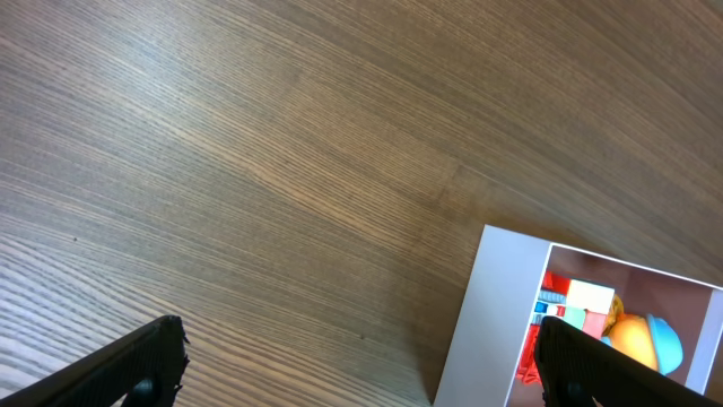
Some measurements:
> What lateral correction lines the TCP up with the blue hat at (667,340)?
282 mm right
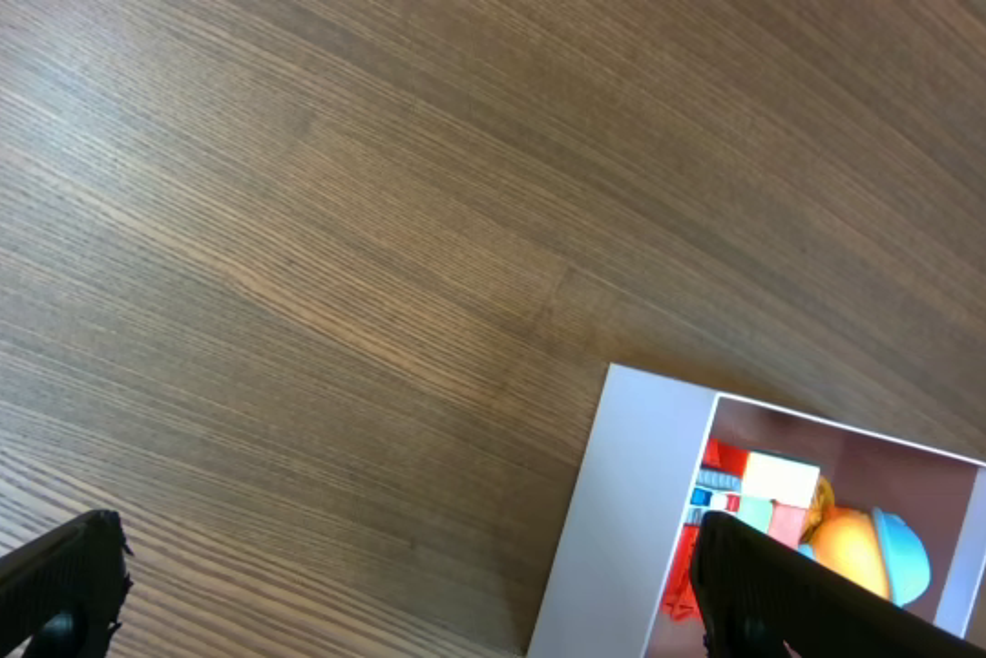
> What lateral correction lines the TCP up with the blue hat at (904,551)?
282 mm right
